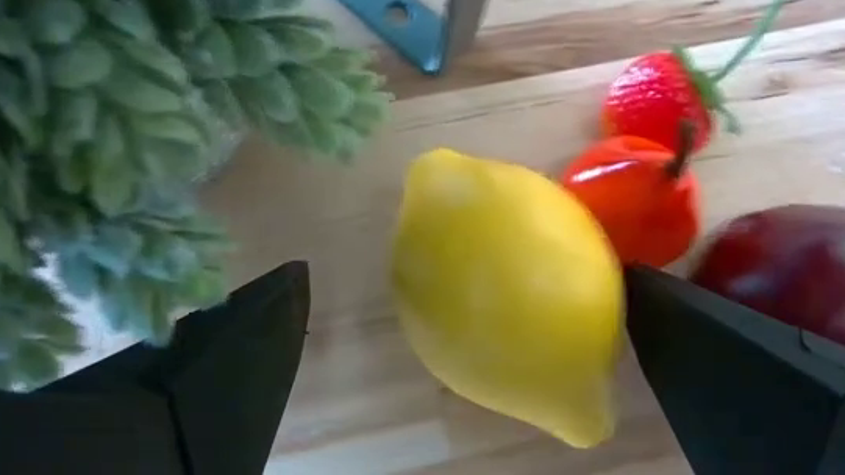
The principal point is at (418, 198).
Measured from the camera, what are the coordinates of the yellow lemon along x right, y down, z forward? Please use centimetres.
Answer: (1.6, 1.2, 9.4)
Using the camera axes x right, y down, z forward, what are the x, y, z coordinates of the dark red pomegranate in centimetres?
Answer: (7.4, 1.2, 9.4)
